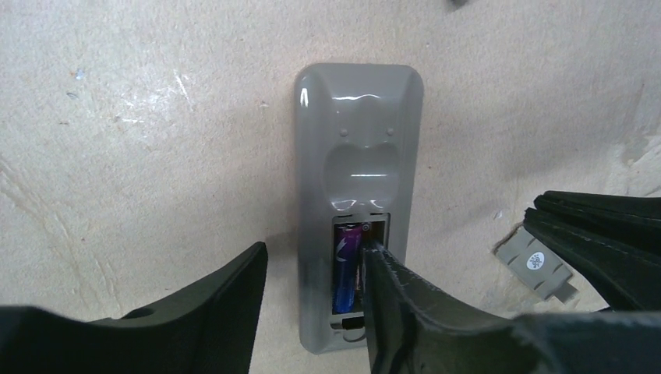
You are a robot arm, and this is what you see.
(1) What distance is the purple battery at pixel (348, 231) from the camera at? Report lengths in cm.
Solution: 13.4 cm
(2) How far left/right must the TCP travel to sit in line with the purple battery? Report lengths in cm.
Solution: 1.3 cm to the right
